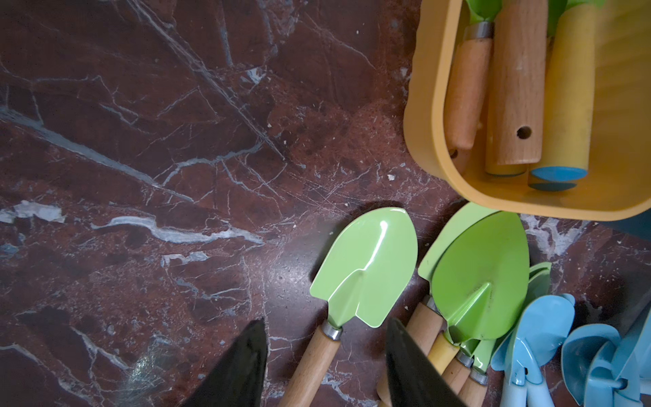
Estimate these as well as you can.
- Which lies at a shorter distance from the camera: the spot at [477, 134] or the spot at [489, 220]?
[A] the spot at [489, 220]
[B] the spot at [477, 134]
- B
- Find the depth of the spot at [578, 41].
[A] 90 mm
[B] 140 mm
- B
- Which is at a greater distance from the camera, the spot at [141, 87] or the spot at [497, 239]?
[A] the spot at [141, 87]
[B] the spot at [497, 239]
- B
- the depth at the spot at [257, 186]?
[A] 478 mm
[B] 108 mm
[C] 177 mm
[D] 291 mm
- C
- What's the camera depth reading for the spot at [103, 182]?
[A] 426 mm
[B] 266 mm
[C] 167 mm
- C
- Compute the norm of the vector from the spot at [489, 220] to the spot at [497, 239].
- 16 mm.
